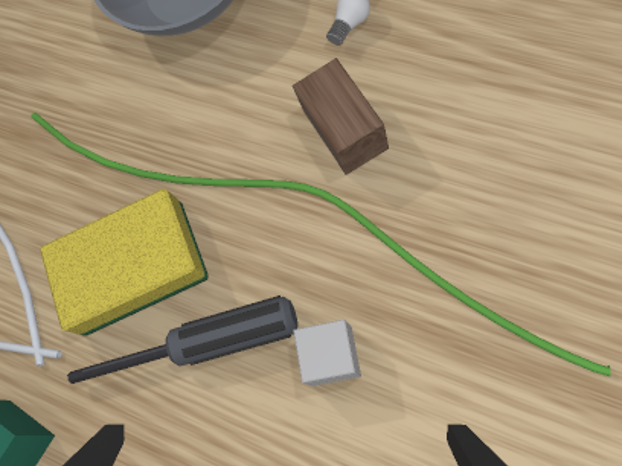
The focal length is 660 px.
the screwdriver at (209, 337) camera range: 37 cm
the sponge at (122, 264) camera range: 39 cm
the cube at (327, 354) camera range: 35 cm
